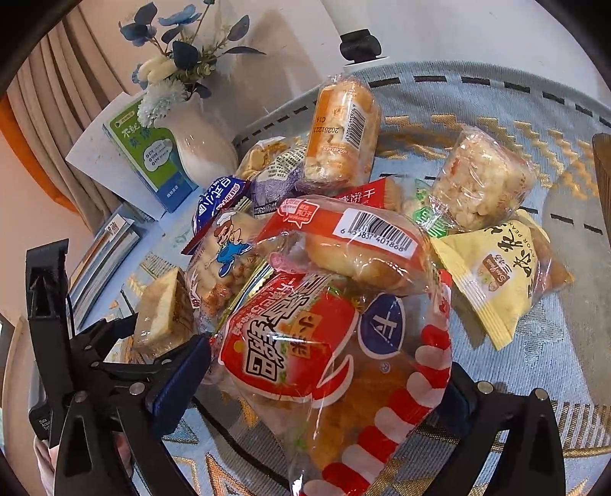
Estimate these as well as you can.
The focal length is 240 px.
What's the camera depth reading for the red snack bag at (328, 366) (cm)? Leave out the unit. 6.8
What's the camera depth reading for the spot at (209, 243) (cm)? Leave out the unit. 15.1
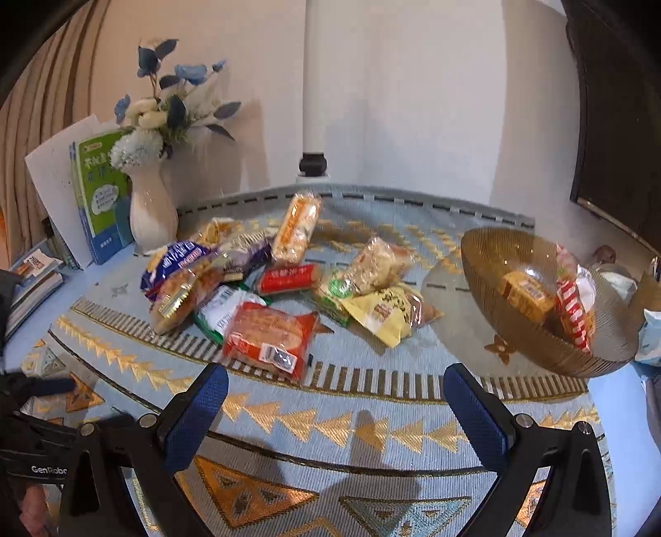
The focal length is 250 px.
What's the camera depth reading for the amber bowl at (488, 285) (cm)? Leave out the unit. 18.2
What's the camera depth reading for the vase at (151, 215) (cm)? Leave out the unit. 32.7
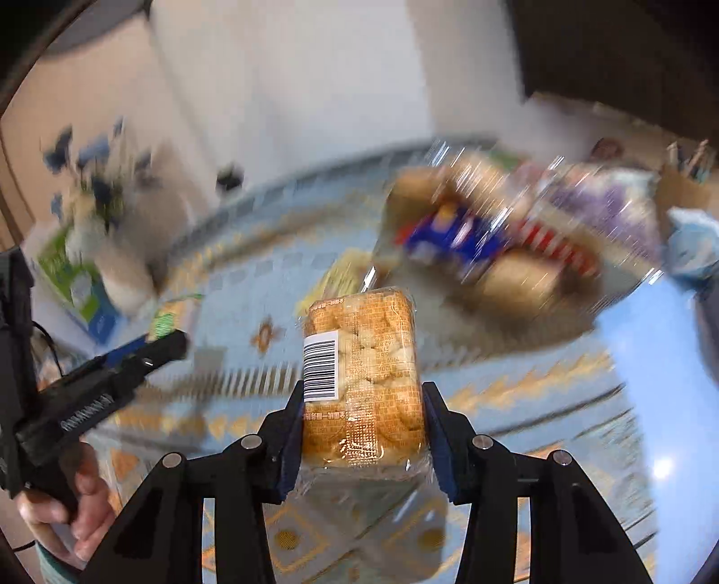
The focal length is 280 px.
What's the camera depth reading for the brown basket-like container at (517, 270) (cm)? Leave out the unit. 16.6
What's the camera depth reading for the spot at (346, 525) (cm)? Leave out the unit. 13.6
